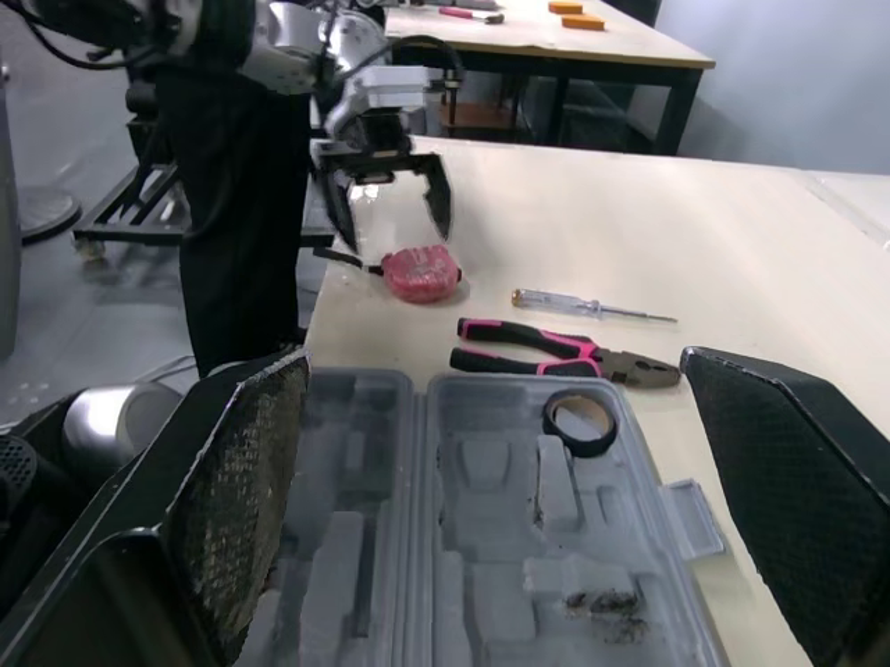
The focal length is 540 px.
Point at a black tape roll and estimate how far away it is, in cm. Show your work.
Position in the image: (586, 403)
Edge pixels: (550, 397), (609, 445)
Size in pixels = √((609 - 550)² + (445 - 397)²) = 76 px
Physical size ≈ 4.4 cm
Distance from the camera = focal length × physical size / size in pixels = 540 × 4.4 / 76 = 31.3 cm
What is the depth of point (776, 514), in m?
0.073
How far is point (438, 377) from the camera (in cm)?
32.4
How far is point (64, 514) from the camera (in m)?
0.311
